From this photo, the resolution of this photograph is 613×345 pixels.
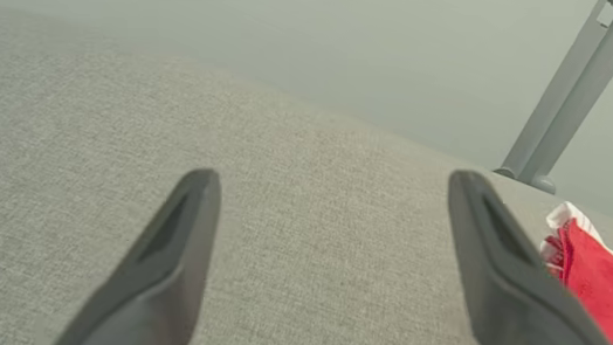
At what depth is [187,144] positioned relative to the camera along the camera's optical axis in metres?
0.335

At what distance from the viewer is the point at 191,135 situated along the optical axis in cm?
34.4

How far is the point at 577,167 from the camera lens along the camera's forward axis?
75.6 centimetres

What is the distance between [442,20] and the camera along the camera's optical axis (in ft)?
2.227

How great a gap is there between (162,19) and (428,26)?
12.94 inches

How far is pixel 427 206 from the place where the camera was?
0.371 meters

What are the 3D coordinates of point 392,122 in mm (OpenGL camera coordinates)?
(113, 67, -745)

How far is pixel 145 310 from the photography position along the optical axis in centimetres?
8.2

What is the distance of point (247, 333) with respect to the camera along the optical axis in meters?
0.240

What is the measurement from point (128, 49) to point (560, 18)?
0.512m

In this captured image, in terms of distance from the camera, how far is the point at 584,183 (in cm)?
76.4

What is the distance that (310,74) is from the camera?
2.376 ft

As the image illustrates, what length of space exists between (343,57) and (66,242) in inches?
20.32

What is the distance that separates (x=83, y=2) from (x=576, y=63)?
61.3 centimetres

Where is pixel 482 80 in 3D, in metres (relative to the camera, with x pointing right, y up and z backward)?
(0.222, 0.117, -0.710)

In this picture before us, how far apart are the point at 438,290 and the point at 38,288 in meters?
0.193

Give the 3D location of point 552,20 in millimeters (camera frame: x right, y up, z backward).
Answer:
(295, 183, -670)

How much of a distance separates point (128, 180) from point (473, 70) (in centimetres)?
52.6
